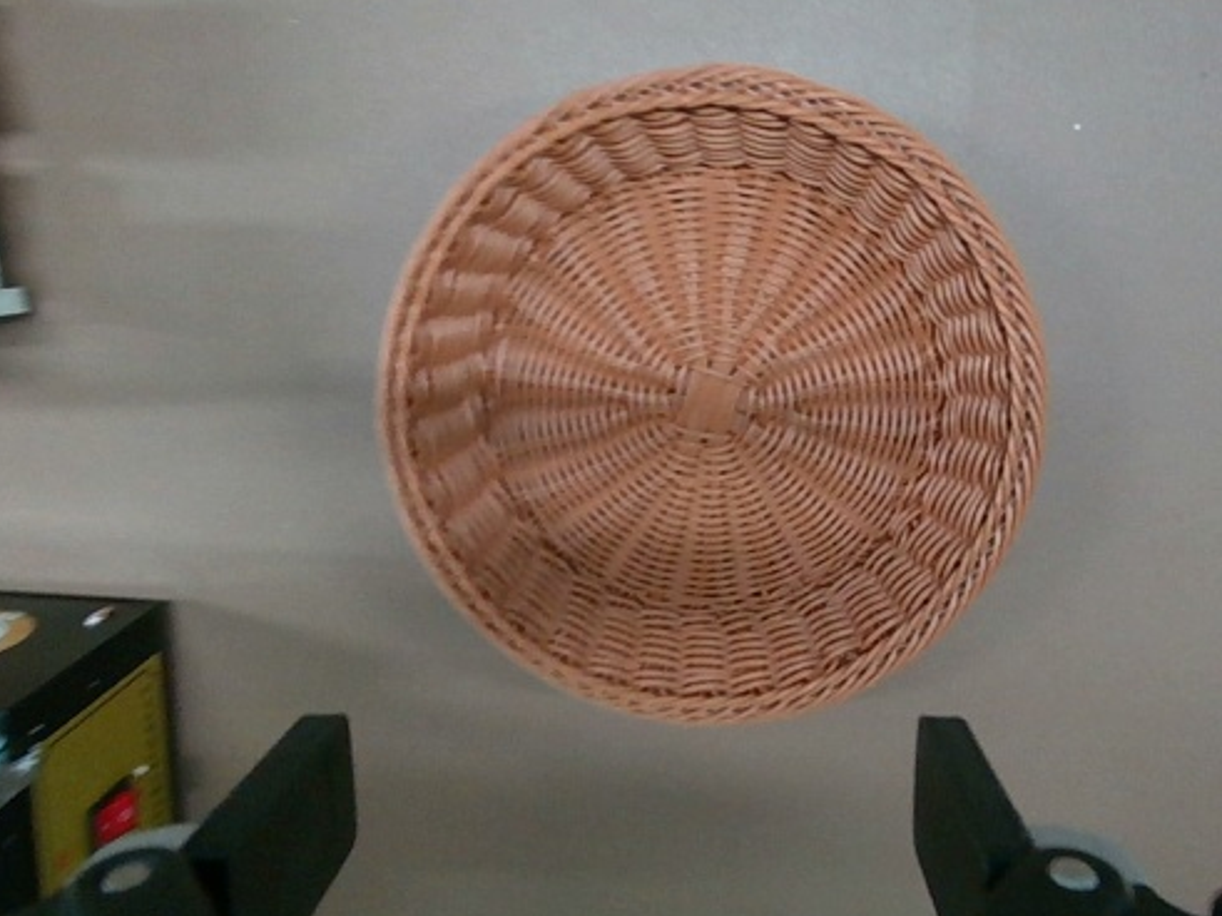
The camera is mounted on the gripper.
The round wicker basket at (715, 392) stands 57 mm high.
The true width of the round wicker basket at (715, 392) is 290 mm.
